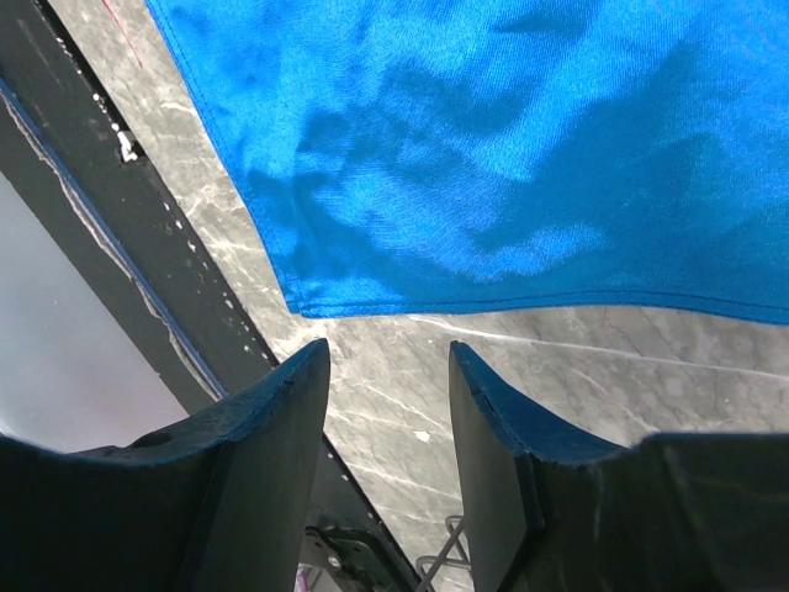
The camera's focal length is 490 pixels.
### The cloth near [428, 154] within 5 cm of the fingers' ends? (yes/no)
No.

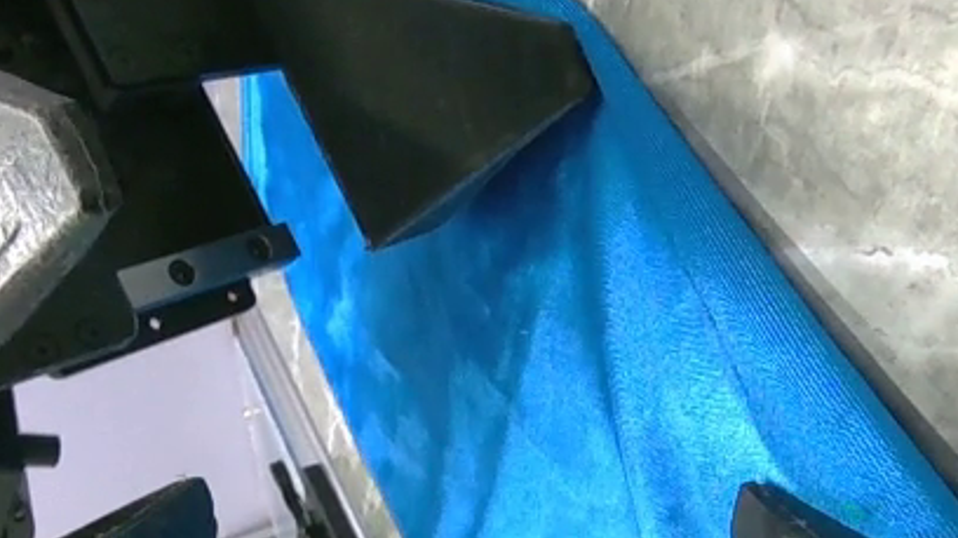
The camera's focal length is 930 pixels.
### The cloth near [564, 372] within 3 cm of the fingers' ends? (yes/no)
No.

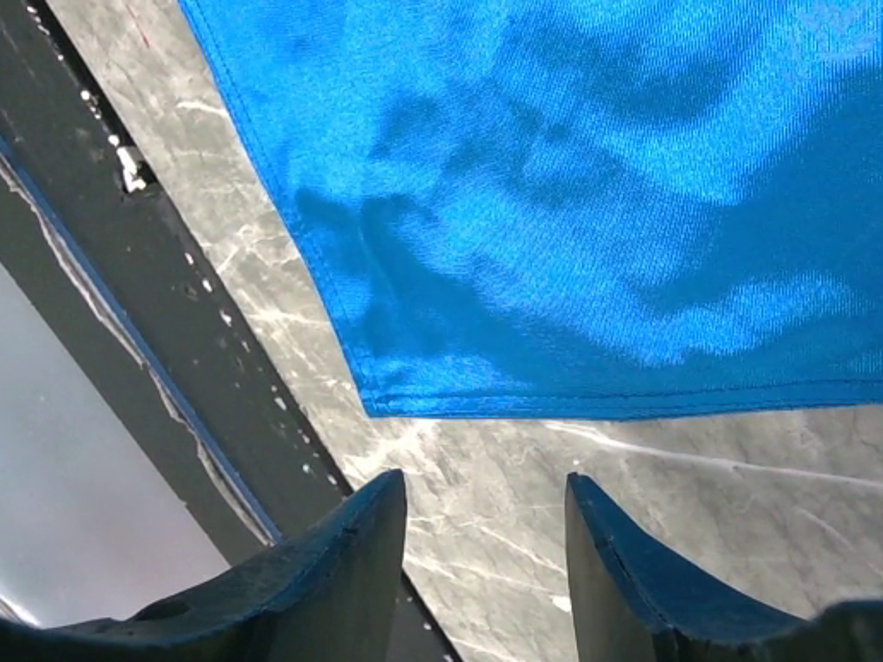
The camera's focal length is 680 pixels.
### The cloth near [592, 209] within 3 cm of the fingers' ends? (yes/no)
No.

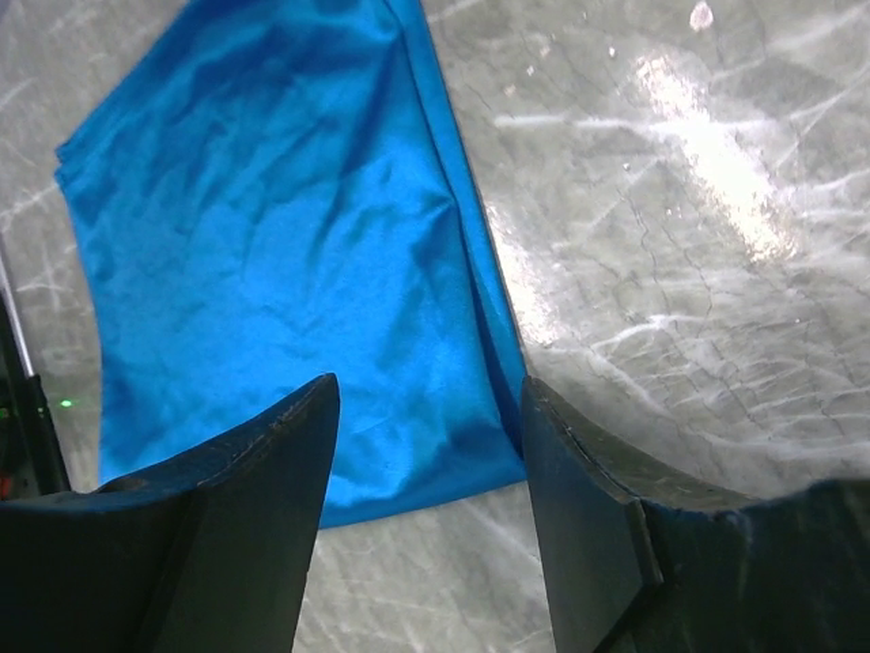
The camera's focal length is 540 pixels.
### The cloth near [279, 225] within 22 cm of the fingers' ends? (yes/no)
Yes.

